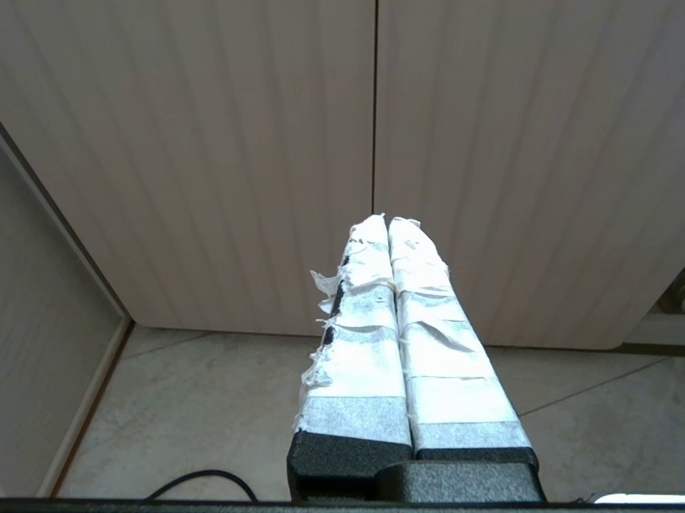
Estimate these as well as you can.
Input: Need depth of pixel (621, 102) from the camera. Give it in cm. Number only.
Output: 46.4
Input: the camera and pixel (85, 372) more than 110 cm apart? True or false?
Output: False
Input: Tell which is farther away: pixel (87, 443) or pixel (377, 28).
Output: pixel (87, 443)
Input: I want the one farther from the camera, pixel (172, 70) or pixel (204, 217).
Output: pixel (204, 217)
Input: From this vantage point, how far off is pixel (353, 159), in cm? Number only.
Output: 54.7
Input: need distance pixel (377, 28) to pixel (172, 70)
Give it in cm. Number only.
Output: 21.2
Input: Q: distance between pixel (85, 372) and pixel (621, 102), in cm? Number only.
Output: 87.5
